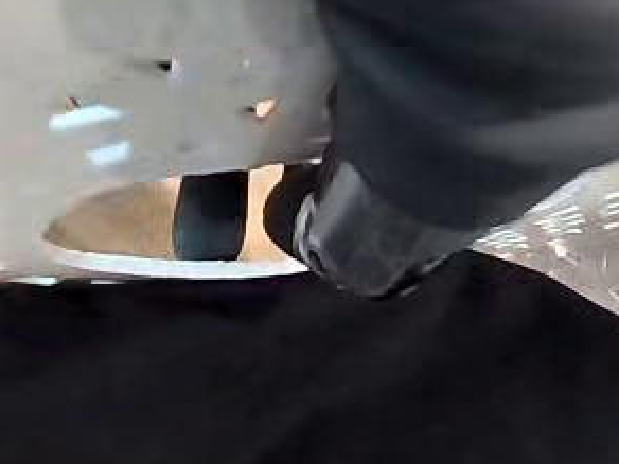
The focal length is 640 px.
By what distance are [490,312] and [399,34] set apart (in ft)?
0.387

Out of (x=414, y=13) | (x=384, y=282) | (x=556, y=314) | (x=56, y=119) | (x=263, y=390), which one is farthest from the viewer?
(x=556, y=314)

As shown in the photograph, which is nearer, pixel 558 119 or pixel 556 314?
pixel 558 119

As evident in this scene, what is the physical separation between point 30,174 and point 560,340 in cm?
13.4

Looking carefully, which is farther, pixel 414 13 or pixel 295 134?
pixel 295 134

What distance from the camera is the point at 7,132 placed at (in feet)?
0.263

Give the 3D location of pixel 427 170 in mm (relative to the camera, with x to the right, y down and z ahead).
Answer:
(14, -7, 78)

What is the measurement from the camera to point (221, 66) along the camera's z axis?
0.078 meters

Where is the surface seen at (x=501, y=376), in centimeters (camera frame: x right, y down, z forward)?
(4.4, 3.3, 16.3)

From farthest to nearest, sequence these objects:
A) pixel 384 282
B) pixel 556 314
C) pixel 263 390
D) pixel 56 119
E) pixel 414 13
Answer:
pixel 556 314, pixel 263 390, pixel 384 282, pixel 56 119, pixel 414 13

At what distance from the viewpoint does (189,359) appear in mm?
138

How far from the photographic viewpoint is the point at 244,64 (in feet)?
0.257

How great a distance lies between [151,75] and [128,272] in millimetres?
65

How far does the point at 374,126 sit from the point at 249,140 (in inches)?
1.05

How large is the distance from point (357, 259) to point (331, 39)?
0.133 ft

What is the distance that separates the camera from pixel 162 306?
0.139 metres

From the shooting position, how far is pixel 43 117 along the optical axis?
0.260ft

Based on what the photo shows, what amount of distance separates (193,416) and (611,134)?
96 mm

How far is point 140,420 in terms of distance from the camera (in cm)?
12.9

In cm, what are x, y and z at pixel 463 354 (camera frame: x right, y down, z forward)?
(3.5, 2.8, 16.3)

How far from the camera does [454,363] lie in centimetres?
16.1

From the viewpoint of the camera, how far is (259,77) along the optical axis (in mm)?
82
